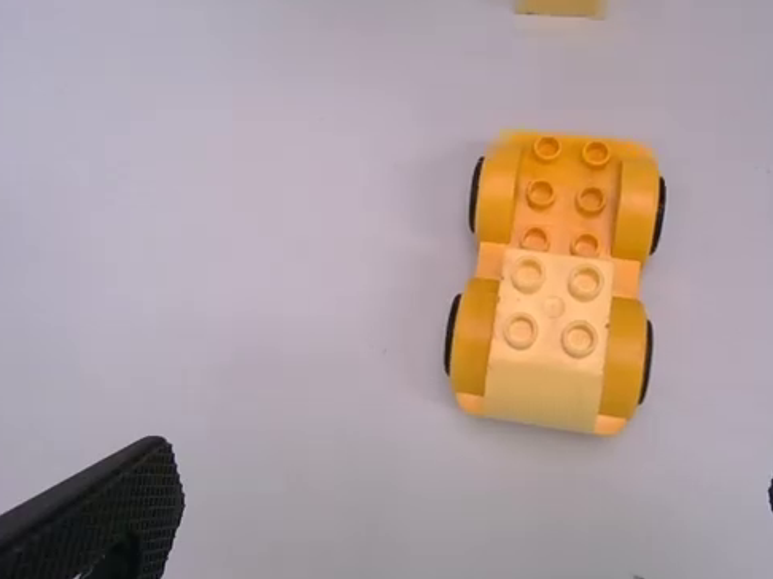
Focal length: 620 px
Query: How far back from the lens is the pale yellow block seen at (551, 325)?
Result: 17.1 centimetres
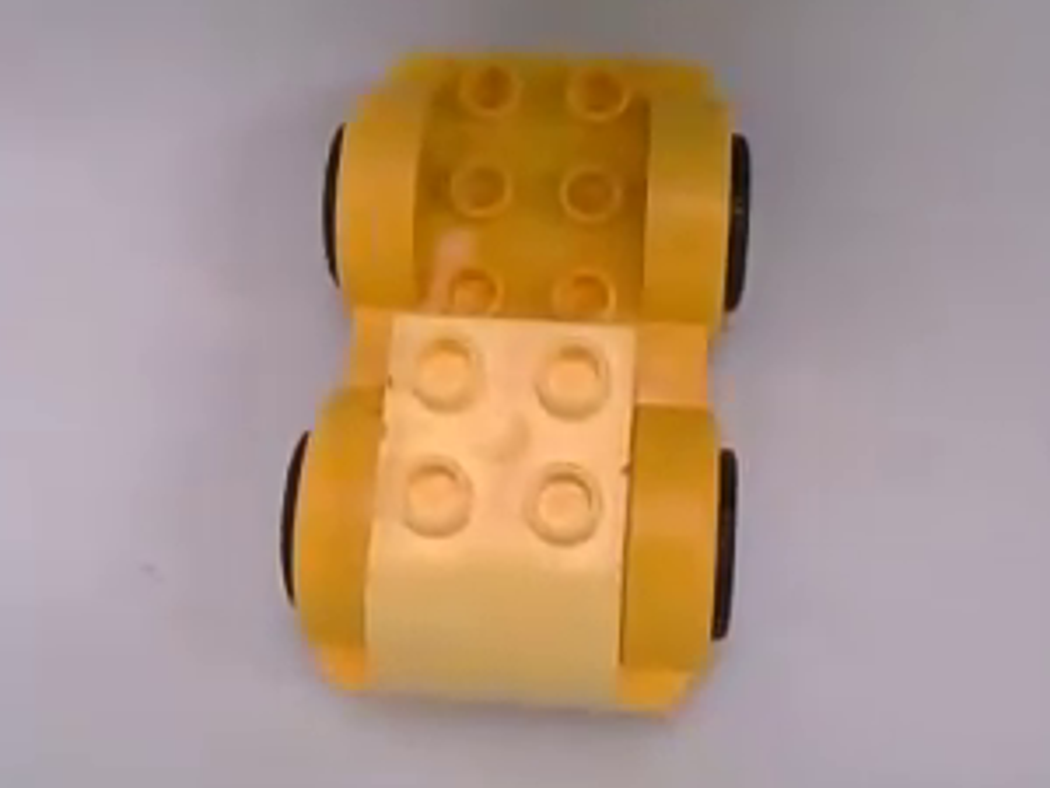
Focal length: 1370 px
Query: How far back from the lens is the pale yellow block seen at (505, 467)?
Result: 17.0 centimetres
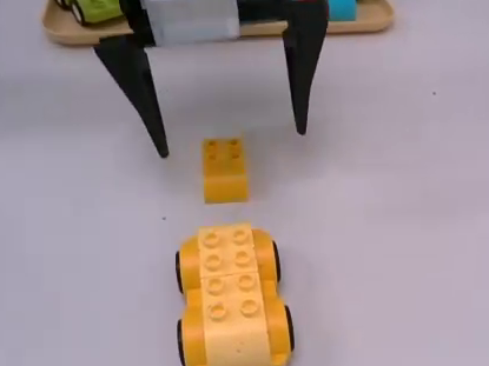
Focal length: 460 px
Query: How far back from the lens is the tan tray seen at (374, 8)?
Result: 54.1 centimetres
